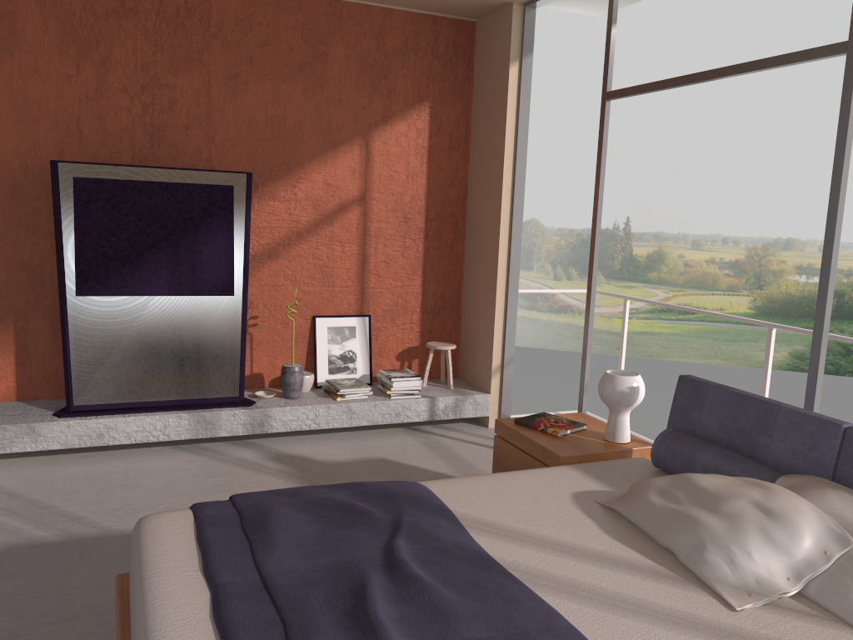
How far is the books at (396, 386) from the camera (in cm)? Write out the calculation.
Edge pixels: (378, 381), (422, 380)
Real span ≈ 33.6 cm
Span in the image = sqrt((422 - 378)^2 + (381 - 380)^2) = 44 px
Focal length ≈ 740 px
Depth = focal length * real span / span in the image = 740 * 33.6 / 44 = 565.1 cm
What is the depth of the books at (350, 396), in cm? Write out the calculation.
Edge pixels: (323, 391), (372, 393)
Real span ≈ 36.1 cm
Span in the image = sqrt((372 - 323)^2 + (393 - 391)^2) = 49 px
Depth = focal length * real span / span in the image = 740 * 36.1 / 49 = 545.2 cm
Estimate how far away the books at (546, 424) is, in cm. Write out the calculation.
Edge pixels: (514, 419), (586, 428)
Real span ≈ 37.6 cm
Span in the image = sqrt((586 - 514)^2 + (428 - 419)^2) = 73 px
Depth = focal length * real span / span in the image = 740 * 37.6 / 73 = 381.2 cm
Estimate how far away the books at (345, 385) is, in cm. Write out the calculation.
Edge pixels: (325, 385), (368, 385)
Real span ≈ 32.0 cm
Span in the image = 368 - 325 = 43 px
Depth = focal length * real span / span in the image = 740 * 32.0 / 43 = 550.7 cm
